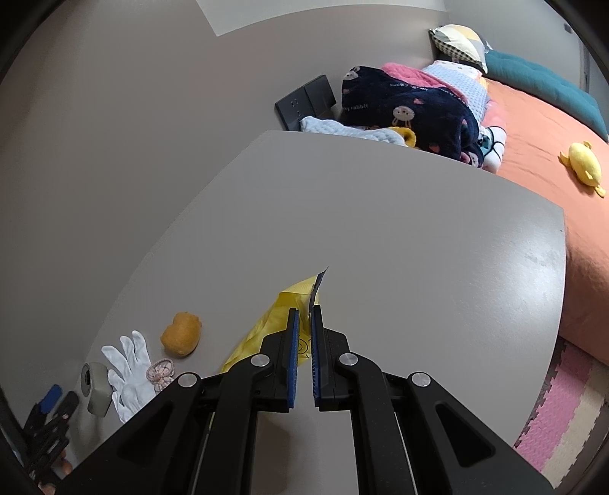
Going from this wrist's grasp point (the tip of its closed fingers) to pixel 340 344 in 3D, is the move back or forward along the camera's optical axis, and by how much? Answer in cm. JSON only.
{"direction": "back", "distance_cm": 4.3}

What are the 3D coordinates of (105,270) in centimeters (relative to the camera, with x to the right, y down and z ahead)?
(-31.6, 2.3, 27.1)

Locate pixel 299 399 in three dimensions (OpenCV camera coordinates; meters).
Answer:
(-0.004, 0.108, 0.153)

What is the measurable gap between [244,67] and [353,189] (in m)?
0.308

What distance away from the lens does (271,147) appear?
0.357 m

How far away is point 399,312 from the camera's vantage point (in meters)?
0.165

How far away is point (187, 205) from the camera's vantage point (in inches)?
13.82

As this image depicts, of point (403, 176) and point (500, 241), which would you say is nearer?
point (500, 241)

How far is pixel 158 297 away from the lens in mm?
261

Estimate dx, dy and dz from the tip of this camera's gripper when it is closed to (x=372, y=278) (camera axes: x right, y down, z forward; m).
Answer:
(0.054, -0.019, 0.058)

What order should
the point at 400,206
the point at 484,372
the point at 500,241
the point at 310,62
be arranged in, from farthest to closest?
the point at 310,62 → the point at 400,206 → the point at 500,241 → the point at 484,372

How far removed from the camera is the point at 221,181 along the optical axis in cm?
35.2

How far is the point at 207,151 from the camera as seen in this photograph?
1.110 feet

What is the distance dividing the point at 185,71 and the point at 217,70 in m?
0.058

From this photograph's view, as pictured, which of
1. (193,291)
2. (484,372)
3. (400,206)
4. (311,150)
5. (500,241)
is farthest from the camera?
(311,150)

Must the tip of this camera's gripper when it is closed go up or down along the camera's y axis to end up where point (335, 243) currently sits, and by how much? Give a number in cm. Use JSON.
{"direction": "up", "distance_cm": 4.8}

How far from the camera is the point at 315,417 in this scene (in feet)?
0.466

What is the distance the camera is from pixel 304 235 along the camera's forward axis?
0.768 feet

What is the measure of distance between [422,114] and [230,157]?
1.189 feet

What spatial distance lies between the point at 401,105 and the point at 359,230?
333 mm

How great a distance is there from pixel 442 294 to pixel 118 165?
0.411 m

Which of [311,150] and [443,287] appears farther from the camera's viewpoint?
[311,150]

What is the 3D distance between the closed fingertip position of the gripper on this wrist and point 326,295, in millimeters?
66

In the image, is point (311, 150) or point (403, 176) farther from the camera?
point (311, 150)

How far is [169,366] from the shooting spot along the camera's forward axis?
0.636 feet

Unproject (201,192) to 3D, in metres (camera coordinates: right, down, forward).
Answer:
(-0.173, -0.108, 0.358)

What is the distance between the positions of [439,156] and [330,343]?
0.863 feet
